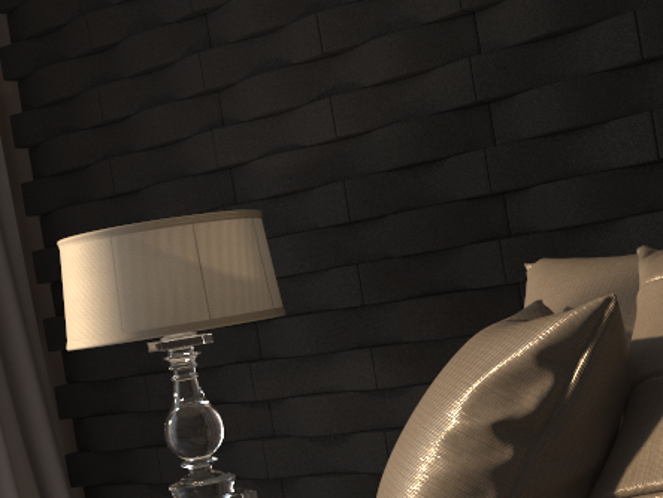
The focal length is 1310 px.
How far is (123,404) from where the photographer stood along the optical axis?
370 centimetres

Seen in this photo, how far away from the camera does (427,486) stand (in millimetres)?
1616

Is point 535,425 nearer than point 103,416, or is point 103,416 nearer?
point 535,425

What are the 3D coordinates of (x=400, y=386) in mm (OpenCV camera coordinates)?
(162, 320, 3041)

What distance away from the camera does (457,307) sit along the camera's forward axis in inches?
115

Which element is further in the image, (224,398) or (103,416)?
(103,416)

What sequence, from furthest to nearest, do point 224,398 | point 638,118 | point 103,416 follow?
point 103,416 > point 224,398 > point 638,118

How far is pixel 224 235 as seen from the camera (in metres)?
2.65

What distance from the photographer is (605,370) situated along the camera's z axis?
156cm

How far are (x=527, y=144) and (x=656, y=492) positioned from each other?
138 cm

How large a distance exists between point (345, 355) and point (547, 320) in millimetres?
1582

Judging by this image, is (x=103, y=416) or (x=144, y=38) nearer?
(x=144, y=38)

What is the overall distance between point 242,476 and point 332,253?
2.22 feet

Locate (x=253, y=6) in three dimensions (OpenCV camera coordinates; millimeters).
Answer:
(-189, -588, 3220)

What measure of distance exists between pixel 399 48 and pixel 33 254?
1.44m

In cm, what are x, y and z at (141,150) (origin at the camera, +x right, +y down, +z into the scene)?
(-51, -26, 355)

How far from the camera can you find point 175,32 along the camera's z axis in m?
3.43

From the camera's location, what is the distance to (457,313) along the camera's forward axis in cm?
292

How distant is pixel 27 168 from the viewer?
13.0 ft

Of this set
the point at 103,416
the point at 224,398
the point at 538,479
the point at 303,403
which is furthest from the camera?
the point at 103,416

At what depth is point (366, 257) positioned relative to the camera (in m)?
3.12

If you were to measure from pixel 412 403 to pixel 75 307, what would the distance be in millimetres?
832

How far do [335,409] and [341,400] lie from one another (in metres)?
0.03
